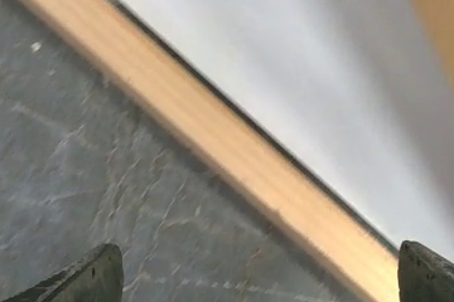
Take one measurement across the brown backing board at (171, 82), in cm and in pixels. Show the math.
Actual size ~ 2.0 cm
Edge pixels: (146, 110), (185, 67)
Size in pixels = sqrt((185 - 146)**2 + (110 - 67)**2) = 58 px
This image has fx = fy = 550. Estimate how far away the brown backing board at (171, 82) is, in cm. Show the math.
Depth = focal length * actual size / size in pixels = 550 * 2.0 / 58 = 19.0 cm
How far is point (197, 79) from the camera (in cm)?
20.3
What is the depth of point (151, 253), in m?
0.195
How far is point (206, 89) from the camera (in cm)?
20.4
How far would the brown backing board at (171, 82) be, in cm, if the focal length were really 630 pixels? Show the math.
Depth = focal length * actual size / size in pixels = 630 * 2.0 / 58 = 21.7 cm
